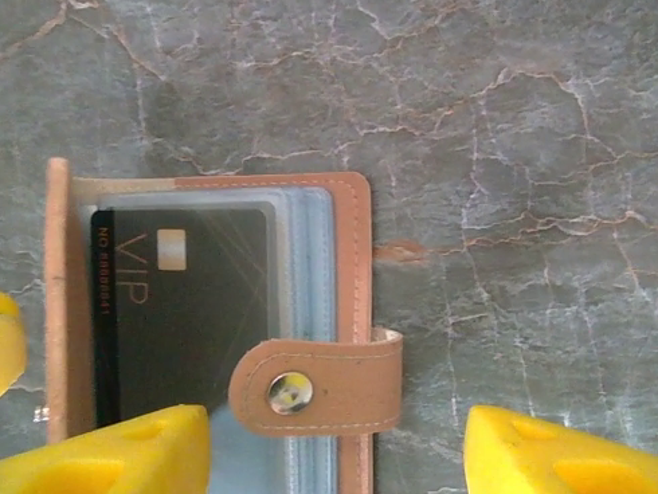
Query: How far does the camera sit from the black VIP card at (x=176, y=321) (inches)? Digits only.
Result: 5.6
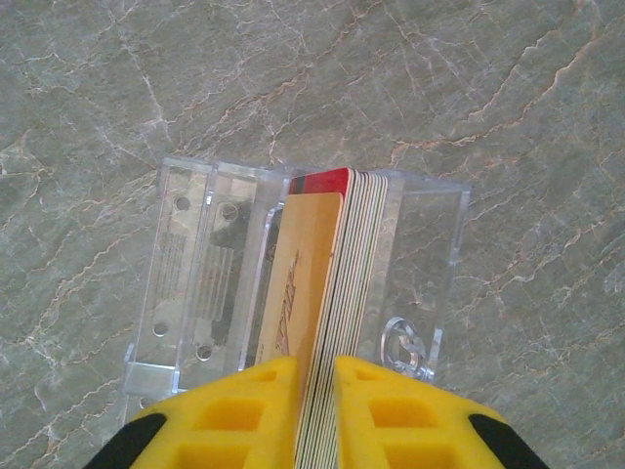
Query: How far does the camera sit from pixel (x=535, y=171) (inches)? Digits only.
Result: 8.2
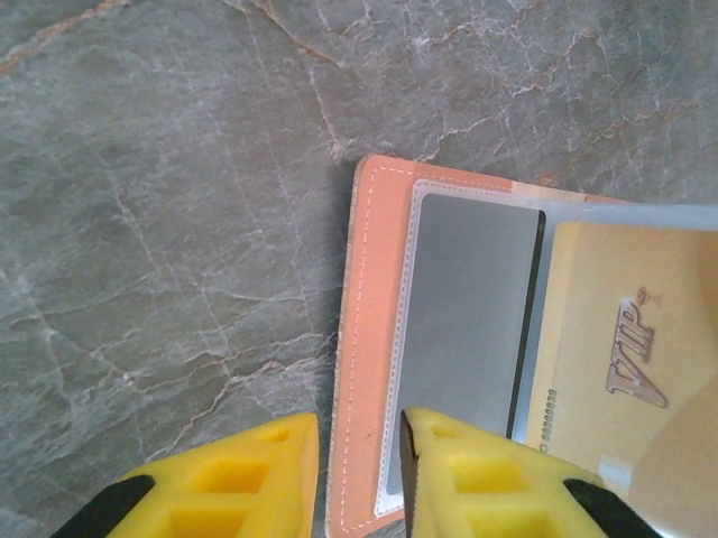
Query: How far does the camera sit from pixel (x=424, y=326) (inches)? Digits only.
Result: 4.9
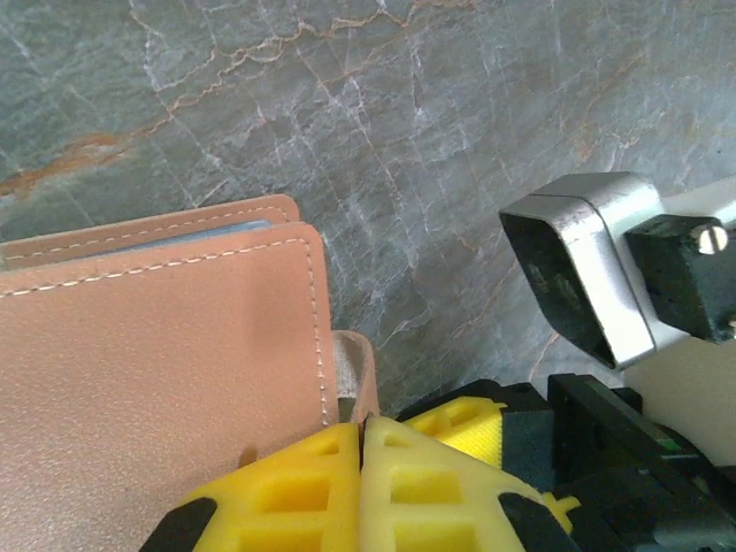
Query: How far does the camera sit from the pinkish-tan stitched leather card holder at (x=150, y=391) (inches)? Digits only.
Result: 3.0
